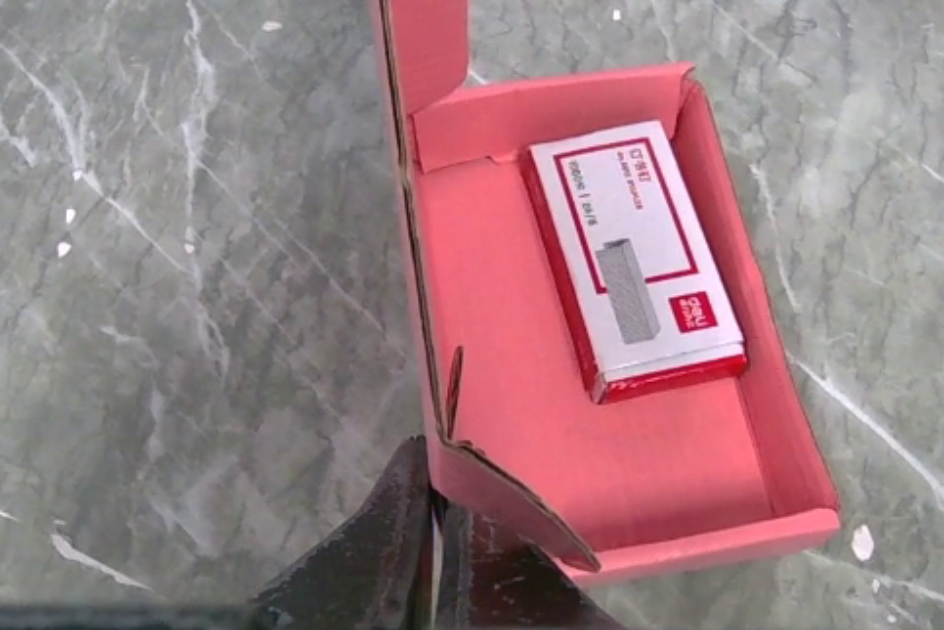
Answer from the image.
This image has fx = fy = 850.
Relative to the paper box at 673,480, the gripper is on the left.
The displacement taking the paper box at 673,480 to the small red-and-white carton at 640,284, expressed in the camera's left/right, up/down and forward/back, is 1 centimetre left, 5 centimetres up and 0 centimetres forward.
